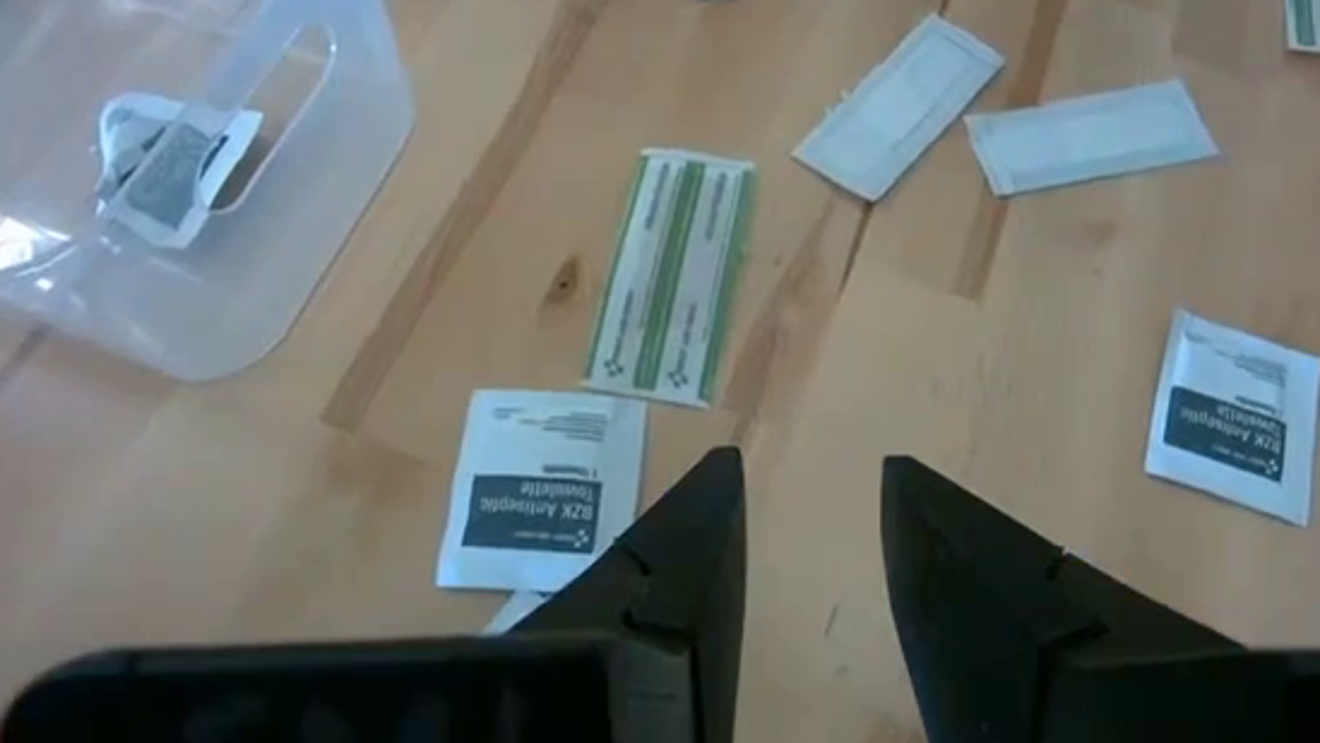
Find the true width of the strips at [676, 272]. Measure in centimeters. 4.0
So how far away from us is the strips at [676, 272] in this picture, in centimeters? 25.1
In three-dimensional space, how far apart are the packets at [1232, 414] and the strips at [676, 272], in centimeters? 18.0
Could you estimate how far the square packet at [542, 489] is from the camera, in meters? 0.221
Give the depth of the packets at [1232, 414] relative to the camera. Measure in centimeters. 24.1
